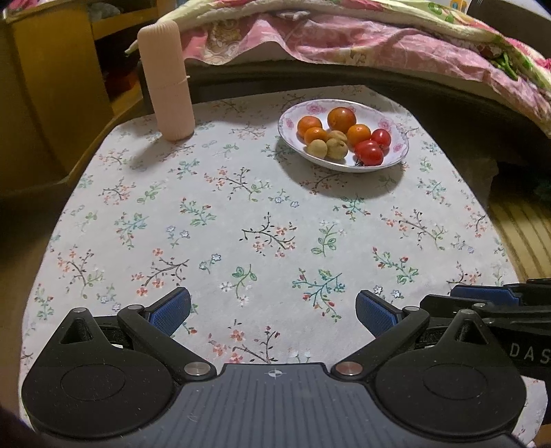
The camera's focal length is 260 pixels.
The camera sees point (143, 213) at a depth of 27.3cm.
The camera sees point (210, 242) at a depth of 25.1cm.
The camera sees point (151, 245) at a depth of 24.7cm.
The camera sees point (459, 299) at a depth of 11.9cm.
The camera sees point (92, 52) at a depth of 51.3cm.
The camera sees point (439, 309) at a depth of 12.7cm.
